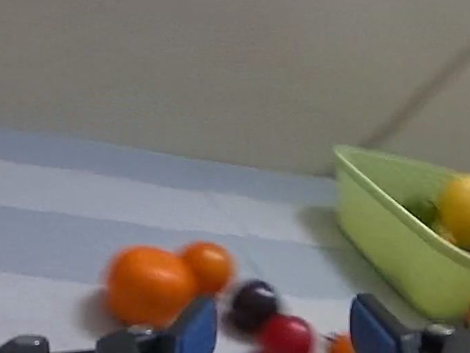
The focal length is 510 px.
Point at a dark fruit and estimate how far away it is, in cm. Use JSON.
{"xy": [254, 303], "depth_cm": 23.3}
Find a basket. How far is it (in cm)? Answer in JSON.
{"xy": [423, 259], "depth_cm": 29.3}
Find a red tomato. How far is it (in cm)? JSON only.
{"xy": [284, 341], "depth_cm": 21.2}
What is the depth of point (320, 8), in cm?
41.2
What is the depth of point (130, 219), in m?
0.289
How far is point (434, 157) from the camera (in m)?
0.568
